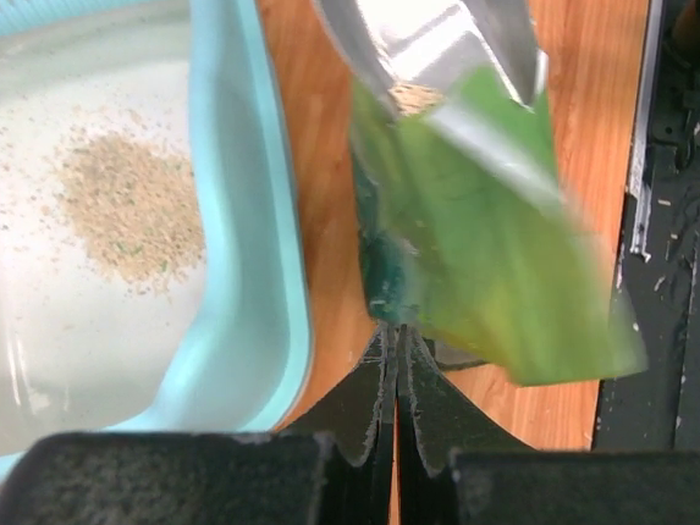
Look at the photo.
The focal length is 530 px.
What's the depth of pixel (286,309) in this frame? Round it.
37 cm
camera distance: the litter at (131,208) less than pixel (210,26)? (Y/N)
N
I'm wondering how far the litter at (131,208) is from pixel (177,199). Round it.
5 cm
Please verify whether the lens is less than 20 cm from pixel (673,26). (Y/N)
N
